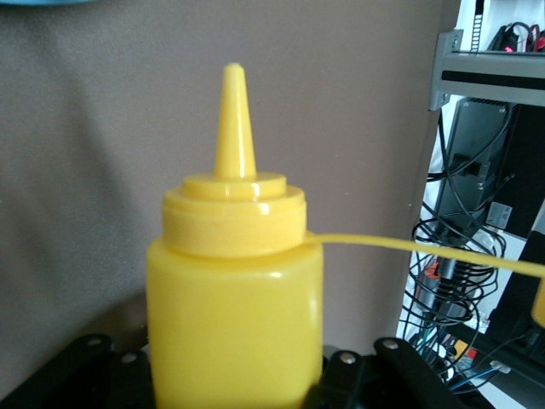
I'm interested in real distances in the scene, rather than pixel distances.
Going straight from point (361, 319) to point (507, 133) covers 34.9 cm.
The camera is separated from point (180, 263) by 8.3 cm.
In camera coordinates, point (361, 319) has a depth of 47.5 cm.
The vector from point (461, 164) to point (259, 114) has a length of 37.5 cm.
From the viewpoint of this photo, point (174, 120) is 17.2 cm away.
